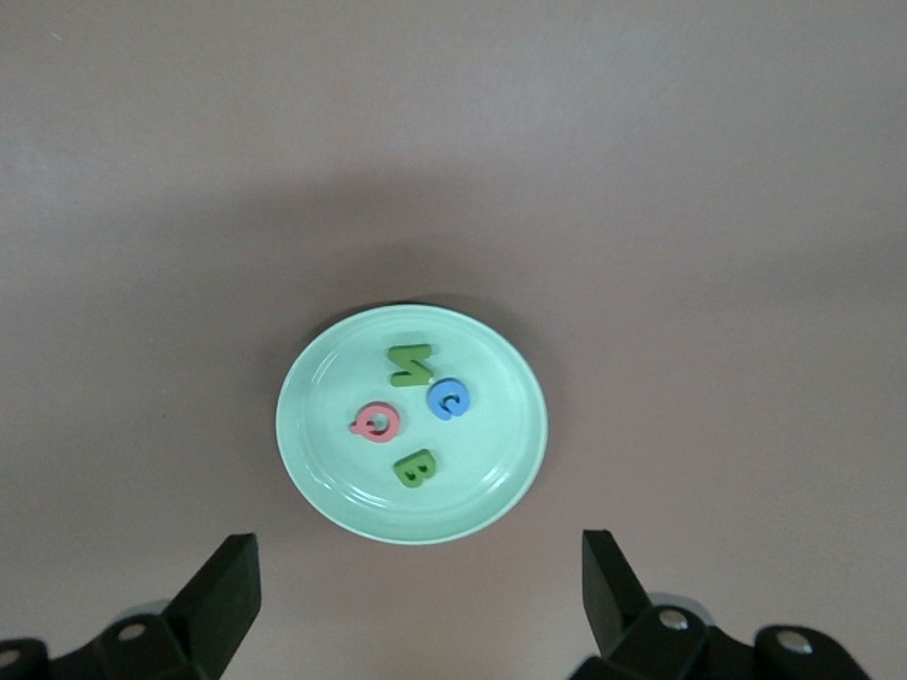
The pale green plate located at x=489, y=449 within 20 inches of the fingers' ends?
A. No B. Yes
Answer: B. Yes
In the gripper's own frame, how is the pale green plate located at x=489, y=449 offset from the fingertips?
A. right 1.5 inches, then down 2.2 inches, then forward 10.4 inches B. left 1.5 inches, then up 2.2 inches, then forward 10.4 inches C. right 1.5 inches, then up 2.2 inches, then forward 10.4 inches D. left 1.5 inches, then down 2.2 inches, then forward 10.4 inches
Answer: A. right 1.5 inches, then down 2.2 inches, then forward 10.4 inches
